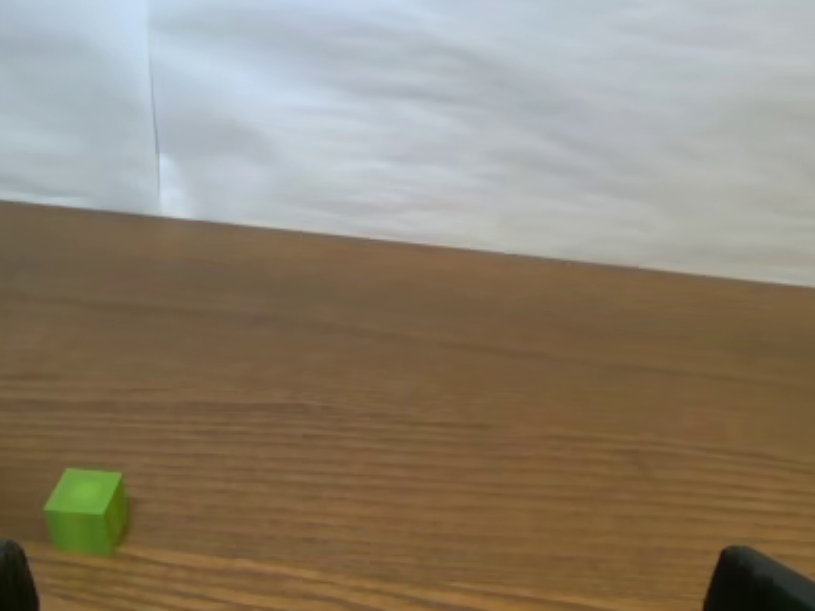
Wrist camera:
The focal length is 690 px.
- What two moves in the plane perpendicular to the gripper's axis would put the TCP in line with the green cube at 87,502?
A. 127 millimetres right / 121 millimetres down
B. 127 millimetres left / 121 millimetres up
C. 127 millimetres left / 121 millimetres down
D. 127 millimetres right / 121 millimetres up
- C
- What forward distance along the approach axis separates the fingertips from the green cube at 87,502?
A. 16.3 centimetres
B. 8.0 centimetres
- A
